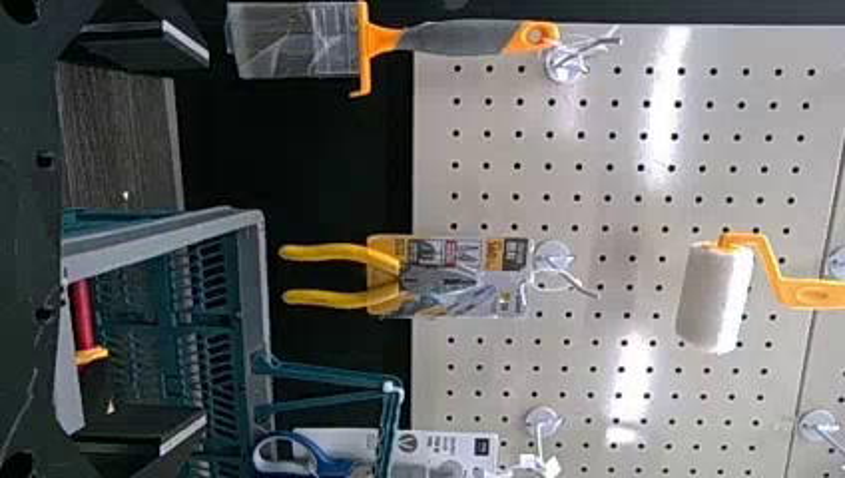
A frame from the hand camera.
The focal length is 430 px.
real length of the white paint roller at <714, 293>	7.9 centimetres
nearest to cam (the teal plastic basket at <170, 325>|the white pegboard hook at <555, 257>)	The teal plastic basket
